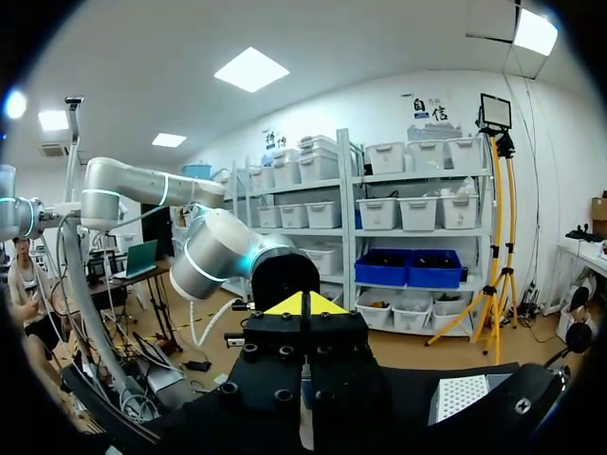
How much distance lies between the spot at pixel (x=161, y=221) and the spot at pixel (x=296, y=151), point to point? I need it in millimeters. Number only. 4305
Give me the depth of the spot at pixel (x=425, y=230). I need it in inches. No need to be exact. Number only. 48
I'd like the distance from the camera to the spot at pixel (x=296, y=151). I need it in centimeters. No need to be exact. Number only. 190
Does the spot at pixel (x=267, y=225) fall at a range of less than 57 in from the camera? No.
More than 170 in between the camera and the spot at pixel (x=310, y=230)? No.
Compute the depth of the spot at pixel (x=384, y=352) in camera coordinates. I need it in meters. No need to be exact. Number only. 1.23
